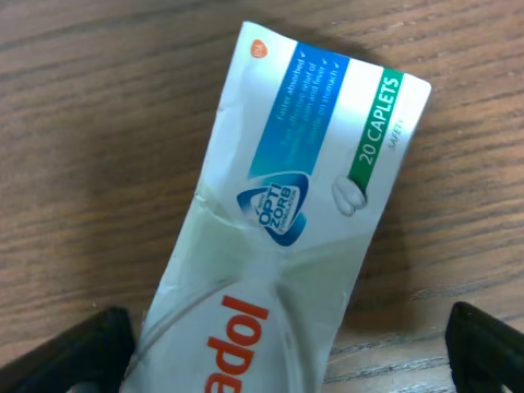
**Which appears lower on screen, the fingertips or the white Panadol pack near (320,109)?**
the fingertips

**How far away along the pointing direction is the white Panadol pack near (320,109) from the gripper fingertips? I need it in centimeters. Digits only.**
2.4

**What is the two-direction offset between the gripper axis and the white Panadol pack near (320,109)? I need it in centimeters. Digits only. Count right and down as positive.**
(1.1, -5.2)

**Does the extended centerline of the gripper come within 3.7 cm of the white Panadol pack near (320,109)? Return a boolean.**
false

